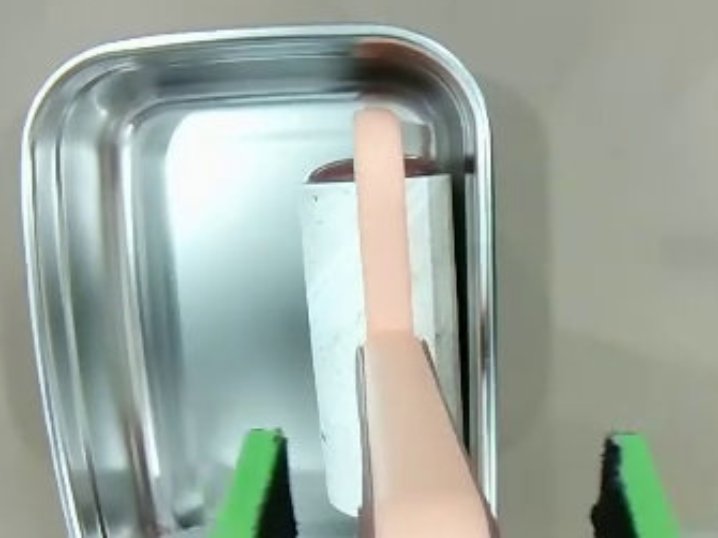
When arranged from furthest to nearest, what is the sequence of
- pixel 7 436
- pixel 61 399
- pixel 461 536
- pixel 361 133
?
pixel 7 436 → pixel 61 399 → pixel 361 133 → pixel 461 536

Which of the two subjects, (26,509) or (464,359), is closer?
(464,359)

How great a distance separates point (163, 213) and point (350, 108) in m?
0.072

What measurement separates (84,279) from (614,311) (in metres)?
0.175

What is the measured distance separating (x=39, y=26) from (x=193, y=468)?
0.166m

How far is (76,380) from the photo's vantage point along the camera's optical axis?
8.79 inches

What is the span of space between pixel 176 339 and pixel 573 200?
0.143 meters

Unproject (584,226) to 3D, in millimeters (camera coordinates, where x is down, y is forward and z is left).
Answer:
(-15, 251, -75)

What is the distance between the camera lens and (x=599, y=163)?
0.813 feet

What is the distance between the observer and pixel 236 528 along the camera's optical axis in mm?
113

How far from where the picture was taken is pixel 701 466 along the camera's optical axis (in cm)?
26.2

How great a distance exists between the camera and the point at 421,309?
21.2 cm

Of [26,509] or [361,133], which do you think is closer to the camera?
[361,133]

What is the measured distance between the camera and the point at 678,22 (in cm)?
23.9

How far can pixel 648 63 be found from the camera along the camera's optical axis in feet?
0.793

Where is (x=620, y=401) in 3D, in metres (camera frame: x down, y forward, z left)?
(0.047, 0.260, -0.092)

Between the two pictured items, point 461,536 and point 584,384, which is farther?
point 584,384

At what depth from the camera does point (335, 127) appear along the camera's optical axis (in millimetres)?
249

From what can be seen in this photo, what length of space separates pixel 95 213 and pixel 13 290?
5.4 centimetres

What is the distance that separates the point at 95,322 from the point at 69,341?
19mm

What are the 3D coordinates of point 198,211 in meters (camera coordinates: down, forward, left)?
(-0.019, 0.256, 0.054)

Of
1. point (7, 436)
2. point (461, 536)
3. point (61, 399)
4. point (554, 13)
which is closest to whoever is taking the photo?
point (461, 536)

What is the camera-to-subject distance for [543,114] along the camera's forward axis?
24.6cm
